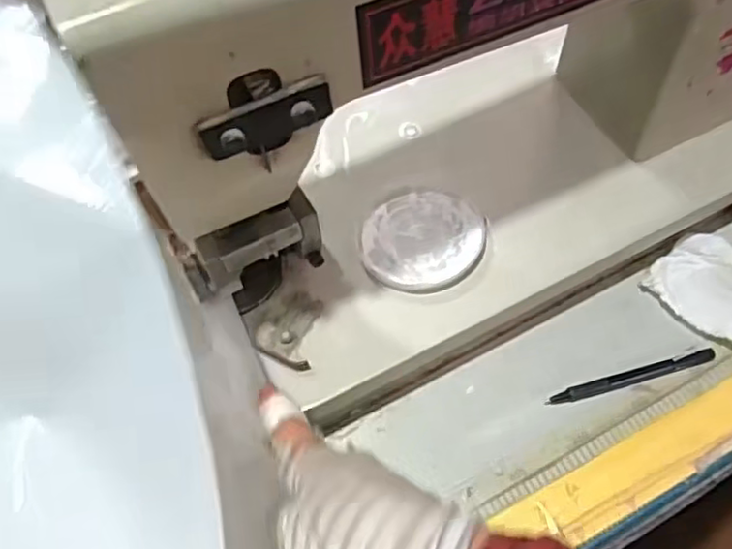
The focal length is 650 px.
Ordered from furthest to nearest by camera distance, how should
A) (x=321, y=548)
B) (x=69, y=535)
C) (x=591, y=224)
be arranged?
1. (x=591, y=224)
2. (x=321, y=548)
3. (x=69, y=535)

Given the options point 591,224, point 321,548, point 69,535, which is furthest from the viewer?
point 591,224

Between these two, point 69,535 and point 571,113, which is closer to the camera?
point 69,535

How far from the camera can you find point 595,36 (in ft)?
1.53

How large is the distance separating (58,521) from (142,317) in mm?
84

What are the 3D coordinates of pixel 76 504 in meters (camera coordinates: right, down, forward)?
(-0.113, 0.090, 0.261)

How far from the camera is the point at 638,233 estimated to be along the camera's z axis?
0.45 metres

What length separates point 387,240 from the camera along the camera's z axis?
0.46 m

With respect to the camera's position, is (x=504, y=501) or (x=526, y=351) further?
(x=526, y=351)

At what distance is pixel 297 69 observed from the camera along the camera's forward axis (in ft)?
0.92

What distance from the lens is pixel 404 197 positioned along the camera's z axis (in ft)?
1.57

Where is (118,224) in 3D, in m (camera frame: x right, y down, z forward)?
(-0.103, -0.021, 0.281)

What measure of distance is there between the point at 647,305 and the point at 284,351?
268 millimetres

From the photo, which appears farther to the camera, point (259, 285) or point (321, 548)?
point (259, 285)

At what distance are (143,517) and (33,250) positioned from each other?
11.5 cm

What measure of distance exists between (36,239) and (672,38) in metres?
0.38

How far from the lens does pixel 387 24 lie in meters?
0.28

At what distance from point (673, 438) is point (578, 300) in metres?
0.12

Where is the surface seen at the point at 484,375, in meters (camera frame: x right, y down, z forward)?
(0.085, 0.072, 0.459)

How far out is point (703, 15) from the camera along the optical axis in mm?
378

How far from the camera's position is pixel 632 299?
479 millimetres

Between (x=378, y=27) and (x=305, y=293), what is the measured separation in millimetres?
207

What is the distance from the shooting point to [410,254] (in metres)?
0.45
